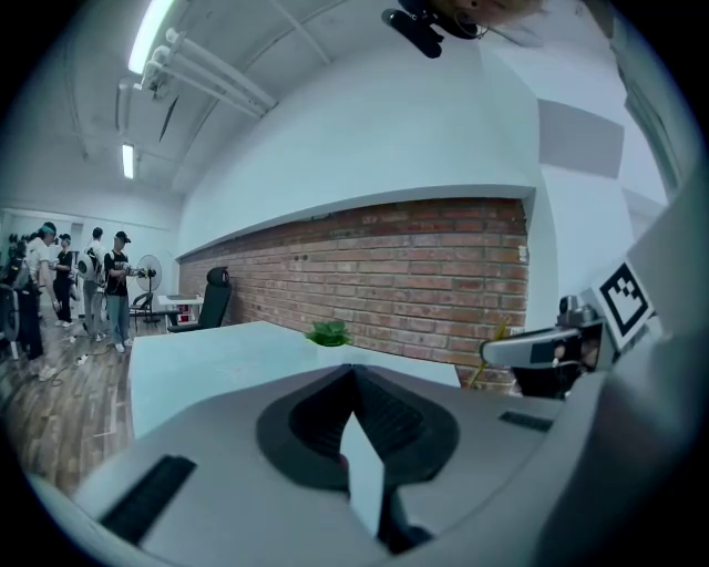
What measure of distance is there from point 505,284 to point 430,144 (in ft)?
2.01

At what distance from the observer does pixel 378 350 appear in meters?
0.73

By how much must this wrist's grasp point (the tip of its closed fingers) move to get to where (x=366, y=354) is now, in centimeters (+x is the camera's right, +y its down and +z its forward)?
(4.1, 25.9, 58.5)

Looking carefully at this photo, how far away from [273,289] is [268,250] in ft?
0.95

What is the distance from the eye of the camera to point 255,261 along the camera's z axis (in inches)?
47.39

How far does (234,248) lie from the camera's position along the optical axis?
140.0cm

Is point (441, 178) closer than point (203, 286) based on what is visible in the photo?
Yes

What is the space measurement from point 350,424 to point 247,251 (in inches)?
56.87

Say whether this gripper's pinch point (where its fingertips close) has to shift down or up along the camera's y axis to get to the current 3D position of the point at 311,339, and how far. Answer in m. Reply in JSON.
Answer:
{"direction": "down", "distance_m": 0.137}

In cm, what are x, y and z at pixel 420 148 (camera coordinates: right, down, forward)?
(25.7, -53.0, 52.6)

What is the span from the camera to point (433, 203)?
0.64 metres

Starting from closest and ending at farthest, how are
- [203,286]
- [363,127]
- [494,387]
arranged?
1. [494,387]
2. [363,127]
3. [203,286]

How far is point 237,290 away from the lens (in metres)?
1.33

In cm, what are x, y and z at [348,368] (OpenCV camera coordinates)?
(-0.4, 5.5, 10.1)

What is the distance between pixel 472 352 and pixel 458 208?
1.923ft

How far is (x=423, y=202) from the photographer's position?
658mm

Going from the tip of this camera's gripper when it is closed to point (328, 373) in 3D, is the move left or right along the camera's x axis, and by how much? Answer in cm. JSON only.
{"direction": "left", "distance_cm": 2.4}

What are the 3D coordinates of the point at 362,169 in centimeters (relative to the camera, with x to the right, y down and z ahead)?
(3.5, -49.2, 63.9)

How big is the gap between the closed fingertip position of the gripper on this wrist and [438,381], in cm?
52.7

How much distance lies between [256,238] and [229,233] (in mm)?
272

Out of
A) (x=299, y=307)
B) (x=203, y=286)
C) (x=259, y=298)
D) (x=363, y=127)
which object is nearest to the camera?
(x=363, y=127)

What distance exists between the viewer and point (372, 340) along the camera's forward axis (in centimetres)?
74.6

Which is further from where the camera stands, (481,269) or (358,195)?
(358,195)

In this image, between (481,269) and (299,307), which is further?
(299,307)

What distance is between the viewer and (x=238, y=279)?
1.33 meters

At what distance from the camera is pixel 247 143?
1.23m

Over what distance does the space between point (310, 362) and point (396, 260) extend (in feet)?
1.78
